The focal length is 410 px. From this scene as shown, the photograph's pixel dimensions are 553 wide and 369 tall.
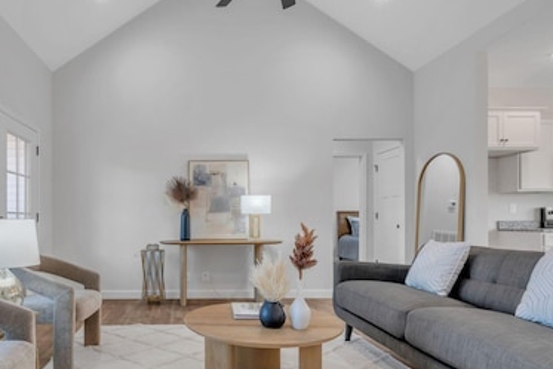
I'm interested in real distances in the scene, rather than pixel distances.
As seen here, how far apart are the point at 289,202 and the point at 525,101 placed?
3108 mm

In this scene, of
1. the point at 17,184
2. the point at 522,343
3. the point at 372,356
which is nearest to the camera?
the point at 522,343

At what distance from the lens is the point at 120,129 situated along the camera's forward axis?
15.8ft

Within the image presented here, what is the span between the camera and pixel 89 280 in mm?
2901

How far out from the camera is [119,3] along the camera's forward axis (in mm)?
4498

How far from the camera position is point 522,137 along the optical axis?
5.20 meters

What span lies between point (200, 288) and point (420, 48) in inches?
148

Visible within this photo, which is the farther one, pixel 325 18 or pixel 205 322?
pixel 325 18

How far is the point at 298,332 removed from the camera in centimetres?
207

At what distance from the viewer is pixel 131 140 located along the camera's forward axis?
4.84 meters

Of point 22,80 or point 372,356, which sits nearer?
point 372,356

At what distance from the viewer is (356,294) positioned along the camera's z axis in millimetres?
3119

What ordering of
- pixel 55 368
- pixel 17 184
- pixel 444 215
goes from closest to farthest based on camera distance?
pixel 55 368 → pixel 17 184 → pixel 444 215

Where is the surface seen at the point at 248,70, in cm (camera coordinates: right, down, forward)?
(-40, -138, 522)

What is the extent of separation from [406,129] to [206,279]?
312cm

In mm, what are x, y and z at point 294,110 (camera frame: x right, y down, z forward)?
(165, -891, 5297)

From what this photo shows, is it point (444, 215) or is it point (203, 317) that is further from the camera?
point (444, 215)

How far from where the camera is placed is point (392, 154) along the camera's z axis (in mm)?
5882

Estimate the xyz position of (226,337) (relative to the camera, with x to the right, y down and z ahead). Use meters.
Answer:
(-0.25, 0.75, 1.91)

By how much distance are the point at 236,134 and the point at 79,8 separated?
2.19 m

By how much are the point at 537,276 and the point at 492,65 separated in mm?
3199

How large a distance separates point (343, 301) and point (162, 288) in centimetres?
223

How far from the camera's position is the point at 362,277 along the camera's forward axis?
350cm
